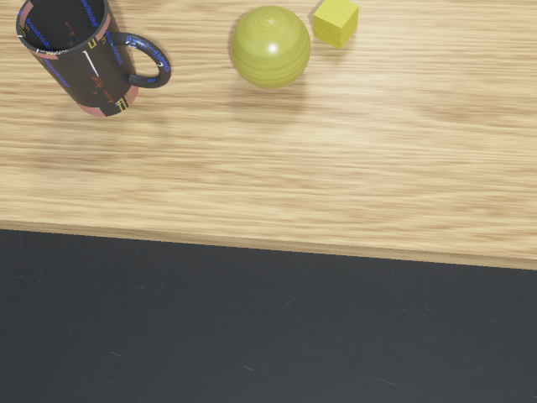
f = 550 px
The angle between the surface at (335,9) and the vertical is 90°.
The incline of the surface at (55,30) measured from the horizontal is 86°.
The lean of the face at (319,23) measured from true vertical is 1°.
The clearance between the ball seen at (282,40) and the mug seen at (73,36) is 5.0 cm.
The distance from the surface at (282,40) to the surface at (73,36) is 18.2 cm.
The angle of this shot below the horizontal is 67°.
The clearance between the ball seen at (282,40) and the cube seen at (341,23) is 1.8 cm.
